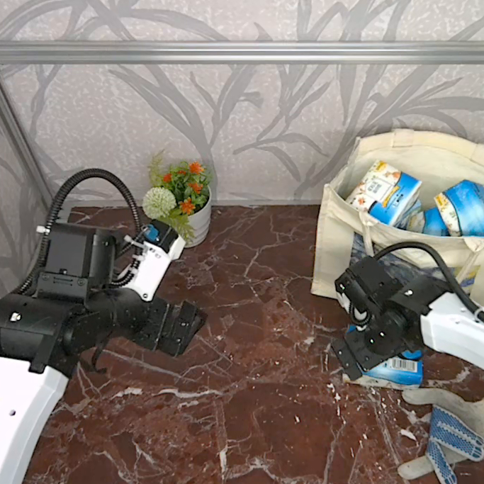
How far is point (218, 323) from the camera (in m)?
1.03
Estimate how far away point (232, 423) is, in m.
0.90
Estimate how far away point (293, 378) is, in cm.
95.3
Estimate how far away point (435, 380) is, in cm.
95.0
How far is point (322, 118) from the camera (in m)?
1.10
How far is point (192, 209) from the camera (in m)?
1.07
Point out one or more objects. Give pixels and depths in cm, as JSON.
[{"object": "beige blue striped glove", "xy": [465, 428], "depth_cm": 87.1}, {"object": "artificial green flower plant", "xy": [176, 194], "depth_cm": 105.5}]
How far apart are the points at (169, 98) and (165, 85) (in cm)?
3.3
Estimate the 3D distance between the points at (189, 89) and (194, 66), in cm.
5.2
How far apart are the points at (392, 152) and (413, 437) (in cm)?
51.1
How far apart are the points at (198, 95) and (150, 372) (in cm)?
55.2
